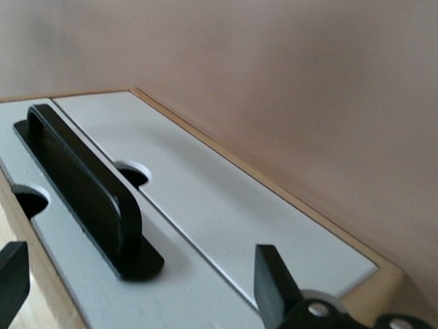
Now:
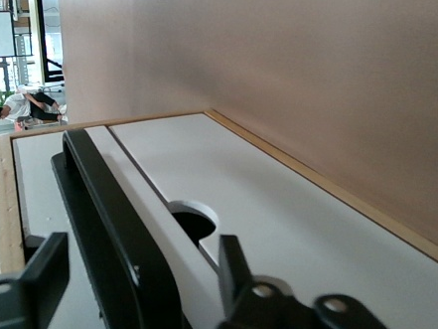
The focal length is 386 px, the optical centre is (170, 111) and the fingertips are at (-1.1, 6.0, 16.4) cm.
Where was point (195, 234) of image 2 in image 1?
[135, 183]
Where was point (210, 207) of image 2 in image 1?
[144, 165]
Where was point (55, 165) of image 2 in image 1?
[18, 131]
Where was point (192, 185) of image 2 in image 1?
[129, 150]
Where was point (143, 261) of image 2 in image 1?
[119, 194]
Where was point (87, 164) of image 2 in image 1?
[59, 131]
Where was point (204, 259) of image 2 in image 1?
[144, 199]
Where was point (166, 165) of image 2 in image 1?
[106, 134]
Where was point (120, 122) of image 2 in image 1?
[62, 96]
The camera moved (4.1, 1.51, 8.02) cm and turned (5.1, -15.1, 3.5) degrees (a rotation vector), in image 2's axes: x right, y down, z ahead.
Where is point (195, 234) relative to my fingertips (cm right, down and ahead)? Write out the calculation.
Match in image 1: (135, 183)
Lens distortion: small
Without the rotation = (135, 183) rotated by (-5.1, 15.1, -3.5) degrees = (244, 219)
Disparity in x = 244 - 195 = 49 px
Pixels from centre = 244 - 170 = 74 px
Depth = (focal length * move right - pixels from centre * move ahead) / disparity = (386 * 4.1 - 74 * 8.02) / 49 = (1582.6 - 593.48) / 49 = 989.12 / 49 = 20.2 cm
Right of the camera = (x - centre x) * depth / focal length = (195 - 170) * 20.2 / 386 = 1.3 cm
Down from the camera = (y - centre y) * depth / focal length = (234 - 111) * 20.2 / 386 = 6.4 cm
From the fingertips = (right, down, depth) - fingertips = (1.3, 6.4, 20.2) - (-1.1, 6.0, 16.4) = (2.4, 0.4, 3.8) cm
Between the fingers? no
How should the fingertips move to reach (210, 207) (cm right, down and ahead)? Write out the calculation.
Match in image 1: (144, 165)
Lens distortion: small
Without the rotation = (144, 165) rotated by (-5.1, 15.1, -3.5) degrees = (252, 200)
Disparity in x = 252 - 210 = 42 px
Pixels from centre = 252 - 170 = 82 px
Depth = (focal length * move right - pixels from centre * move ahead) / disparity = (386 * 4.1 - 82 * 8.02) / 42 = (1582.6 - 657.64) / 42 = 924.96 / 42 = 22.0 cm
Right of the camera = (x - centre x) * depth / focal length = (210 - 170) * 22.0 / 386 = 2.3 cm
Down from the camera = (y - centre y) * depth / focal length = (207 - 111) * 22.0 / 386 = 5.5 cm
From the fingertips = (right, down, depth) - fingertips = (2.3, 5.5, 22.0) - (-1.1, 6.0, 16.4) = (3.4, -0.5, 5.6) cm
Between the fingers? no
